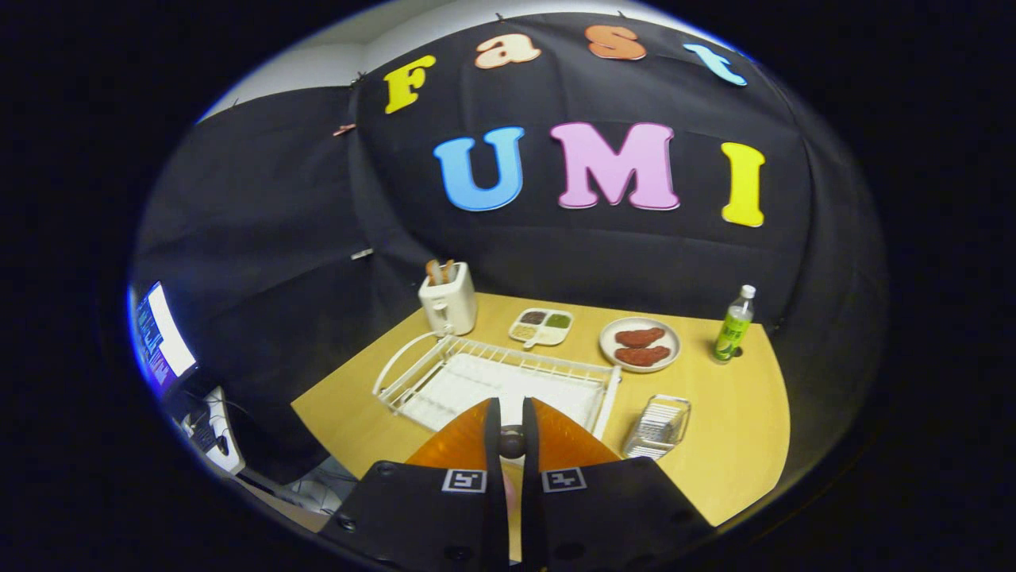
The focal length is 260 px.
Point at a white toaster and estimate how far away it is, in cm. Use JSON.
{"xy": [448, 303], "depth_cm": 65.4}
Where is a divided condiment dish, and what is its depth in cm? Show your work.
Location: (541, 326)
Edges: (509, 328), (569, 328)
Apparent size = 569 - 509 = 60 px
True size ≈ 16.3 cm
Depth = focal length * true size / apparent size = 260 * 16.3 / 60 = 70.6 cm
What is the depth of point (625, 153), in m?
0.575
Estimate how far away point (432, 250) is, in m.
1.018
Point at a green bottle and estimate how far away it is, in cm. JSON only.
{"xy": [734, 324], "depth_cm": 38.6}
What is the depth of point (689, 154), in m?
0.494
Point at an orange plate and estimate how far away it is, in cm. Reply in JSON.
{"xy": [452, 446], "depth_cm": 8.6}
